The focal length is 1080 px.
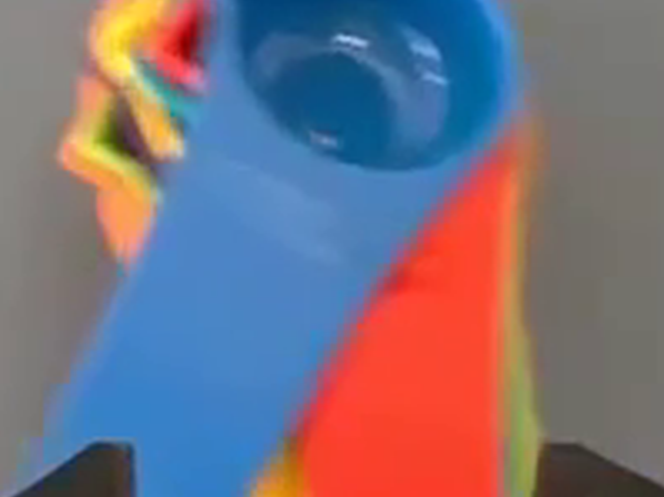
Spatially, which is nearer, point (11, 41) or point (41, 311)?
point (41, 311)

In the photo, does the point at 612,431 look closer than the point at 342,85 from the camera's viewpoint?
No

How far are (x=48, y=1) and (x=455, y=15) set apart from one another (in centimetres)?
11.4

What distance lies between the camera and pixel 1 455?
0.215 metres

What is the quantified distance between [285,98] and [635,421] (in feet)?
0.371

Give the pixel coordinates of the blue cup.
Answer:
[315,111]

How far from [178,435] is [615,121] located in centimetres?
16.3

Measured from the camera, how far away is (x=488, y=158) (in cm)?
18.2

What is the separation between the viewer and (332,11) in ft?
0.649

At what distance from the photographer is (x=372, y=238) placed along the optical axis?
167mm

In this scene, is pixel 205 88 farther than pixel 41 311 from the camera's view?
No

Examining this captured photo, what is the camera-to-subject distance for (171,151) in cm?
17.6

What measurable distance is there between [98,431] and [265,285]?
3.3cm

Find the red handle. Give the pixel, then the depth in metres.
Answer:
[415, 475], 0.164 metres

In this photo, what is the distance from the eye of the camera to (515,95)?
0.185m

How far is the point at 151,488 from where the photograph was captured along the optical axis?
0.158 meters

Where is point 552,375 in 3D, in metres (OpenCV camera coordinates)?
(0.049, 0.029, 0.247)

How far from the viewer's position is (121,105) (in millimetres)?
185

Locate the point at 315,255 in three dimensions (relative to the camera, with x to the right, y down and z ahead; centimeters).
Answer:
(-0.3, 0.1, 16.4)
